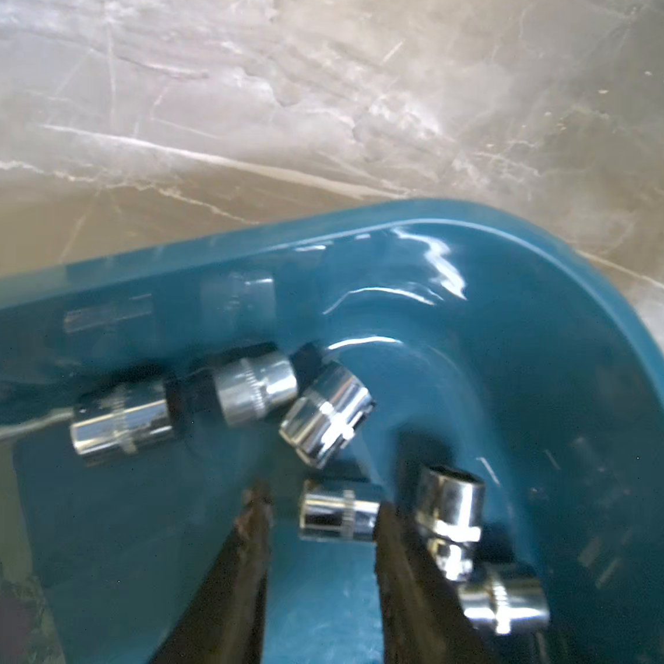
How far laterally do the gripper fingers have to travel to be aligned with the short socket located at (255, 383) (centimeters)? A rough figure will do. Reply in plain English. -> The off-center distance of the short socket located at (255, 383) from the gripper centerline is 2 cm to the left.
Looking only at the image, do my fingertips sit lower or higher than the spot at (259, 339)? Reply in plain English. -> In the image, the fingertips appear lower than the spot at (259, 339).
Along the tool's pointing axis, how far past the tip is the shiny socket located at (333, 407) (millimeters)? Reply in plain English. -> Depth-wise, along the approach, the shiny socket located at (333, 407) lies in front of the fingers by 28 mm.
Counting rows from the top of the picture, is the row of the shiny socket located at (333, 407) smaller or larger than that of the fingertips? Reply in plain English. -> The row number is smaller for the shiny socket located at (333, 407).
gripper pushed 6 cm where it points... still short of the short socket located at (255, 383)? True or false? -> False.
